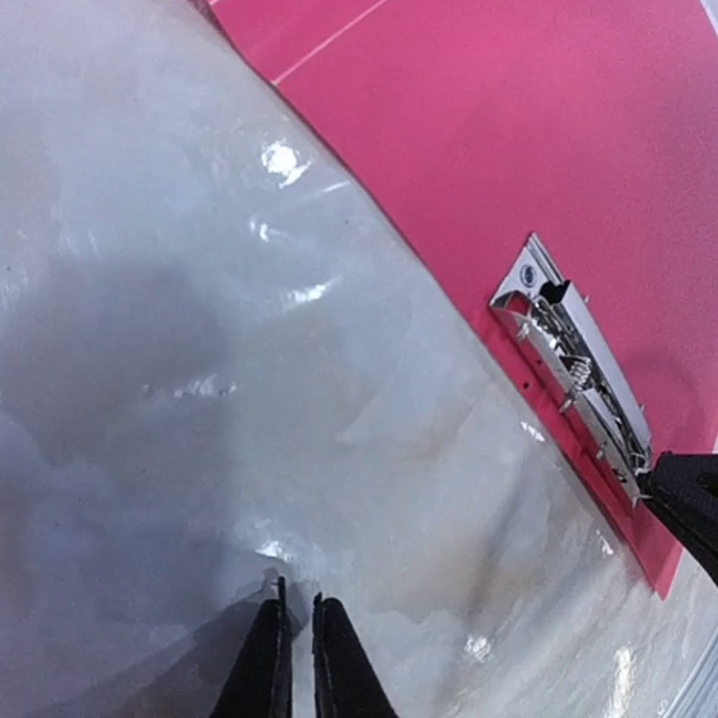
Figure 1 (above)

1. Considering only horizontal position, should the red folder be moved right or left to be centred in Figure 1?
left
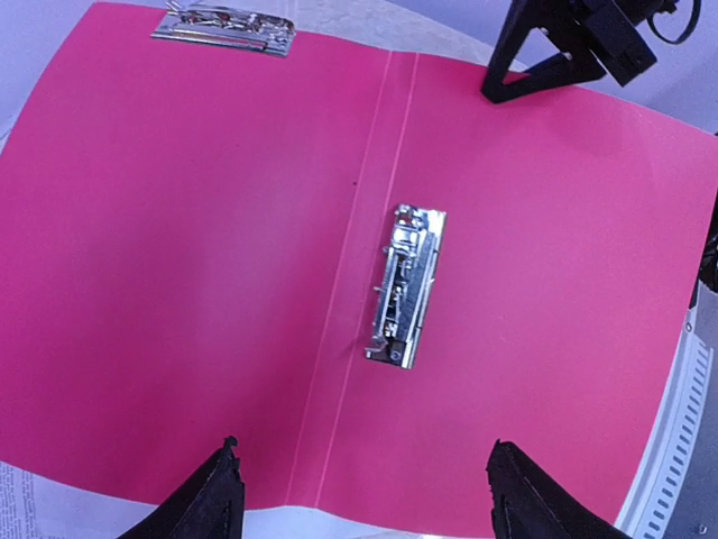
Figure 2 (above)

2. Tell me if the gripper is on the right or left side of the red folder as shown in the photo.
right
